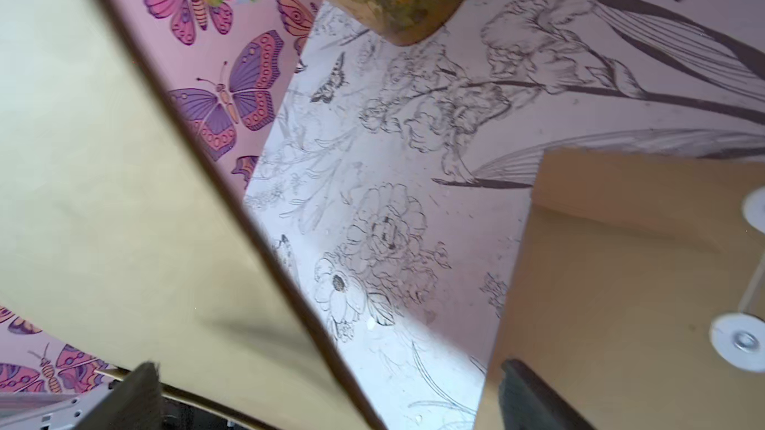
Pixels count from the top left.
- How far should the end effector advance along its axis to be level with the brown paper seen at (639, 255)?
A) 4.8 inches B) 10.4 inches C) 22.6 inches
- A)
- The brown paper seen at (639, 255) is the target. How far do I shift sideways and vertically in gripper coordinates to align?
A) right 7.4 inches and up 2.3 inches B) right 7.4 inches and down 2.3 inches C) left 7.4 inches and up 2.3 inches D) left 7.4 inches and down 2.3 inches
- B)
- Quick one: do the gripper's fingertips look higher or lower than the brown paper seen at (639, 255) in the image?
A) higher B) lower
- B)
